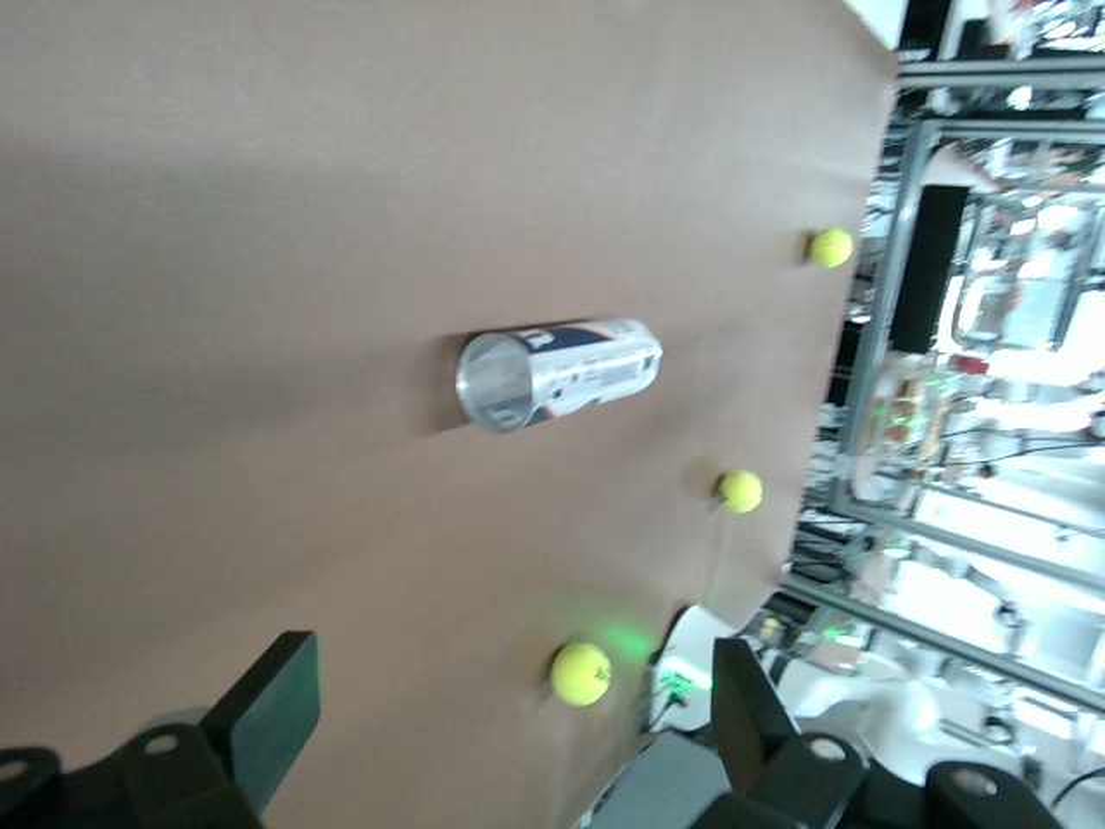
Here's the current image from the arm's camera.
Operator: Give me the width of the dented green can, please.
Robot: dented green can not found
Operator: Give the pixel coordinates of the can.
Robot: (x=558, y=372)
